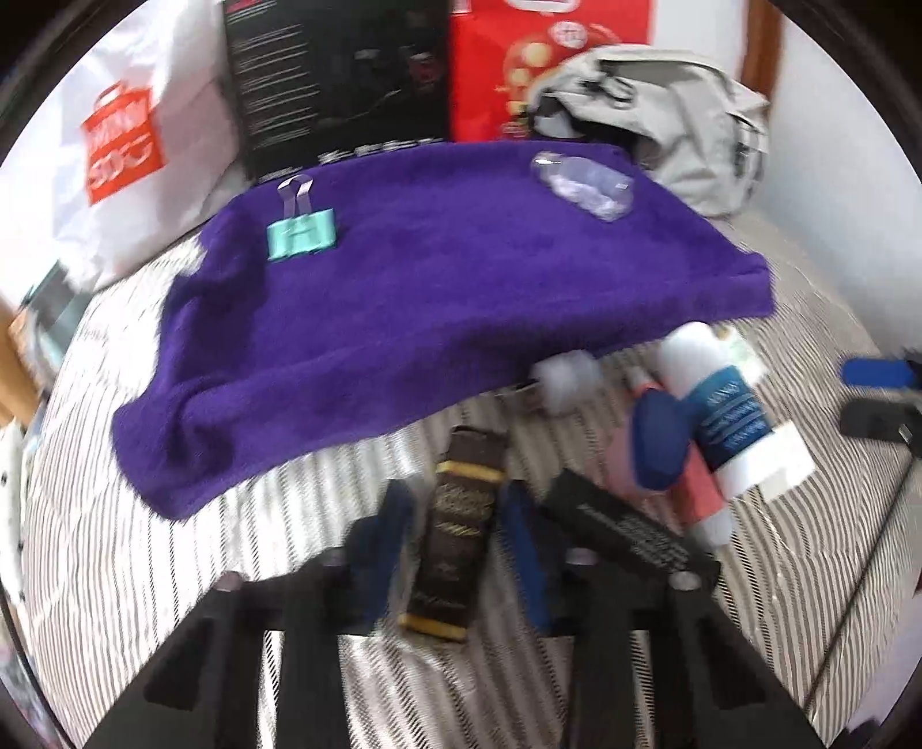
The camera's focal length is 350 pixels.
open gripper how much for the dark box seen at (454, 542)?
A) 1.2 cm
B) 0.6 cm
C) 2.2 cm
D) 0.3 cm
C

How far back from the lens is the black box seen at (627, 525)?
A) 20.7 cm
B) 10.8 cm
B

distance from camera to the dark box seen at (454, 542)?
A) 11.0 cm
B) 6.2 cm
A

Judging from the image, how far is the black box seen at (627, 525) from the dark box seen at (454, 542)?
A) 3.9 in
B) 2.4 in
B

